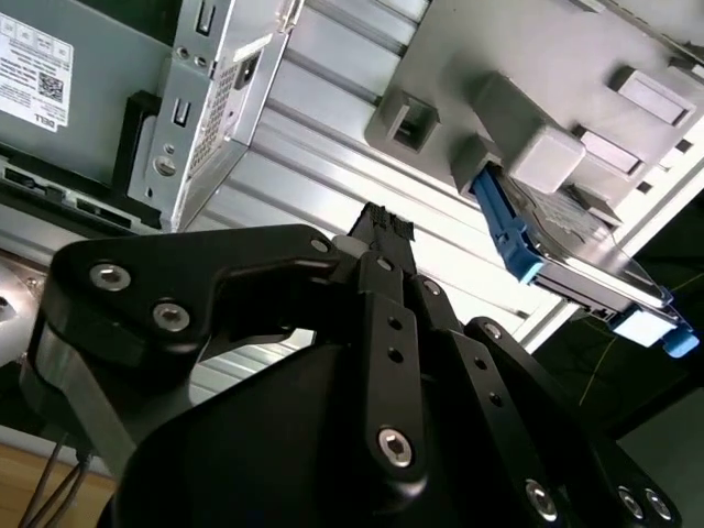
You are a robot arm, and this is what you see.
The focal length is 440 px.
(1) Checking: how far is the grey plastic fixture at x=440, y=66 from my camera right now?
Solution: Around 0.315 m.
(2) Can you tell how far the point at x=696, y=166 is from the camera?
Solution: 0.351 m from the camera.
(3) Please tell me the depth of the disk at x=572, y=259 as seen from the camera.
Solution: Close to 0.231 m.
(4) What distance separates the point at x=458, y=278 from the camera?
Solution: Depth: 0.426 m.
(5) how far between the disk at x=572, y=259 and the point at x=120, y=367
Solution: About 0.225 m.
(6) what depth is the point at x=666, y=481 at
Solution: About 1.501 m from the camera.
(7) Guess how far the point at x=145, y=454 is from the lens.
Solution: About 0.055 m from the camera.
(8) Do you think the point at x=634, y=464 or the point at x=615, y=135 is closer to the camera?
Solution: the point at x=634, y=464
